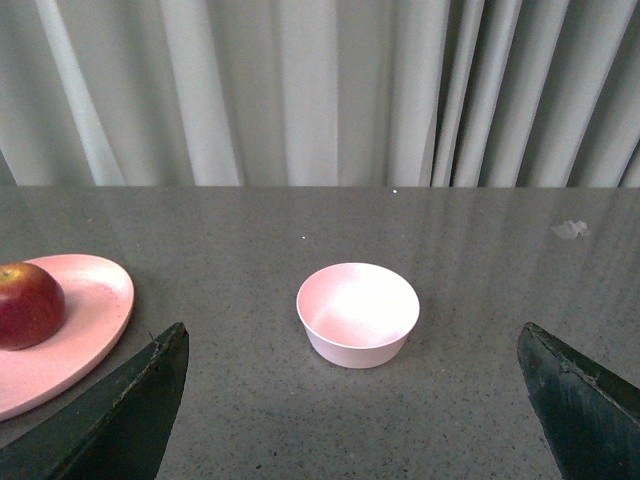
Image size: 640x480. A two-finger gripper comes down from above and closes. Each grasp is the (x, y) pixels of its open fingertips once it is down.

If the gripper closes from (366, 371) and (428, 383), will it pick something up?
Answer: No

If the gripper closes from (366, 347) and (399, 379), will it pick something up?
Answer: Yes

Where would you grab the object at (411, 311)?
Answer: [[377, 317], [431, 326]]

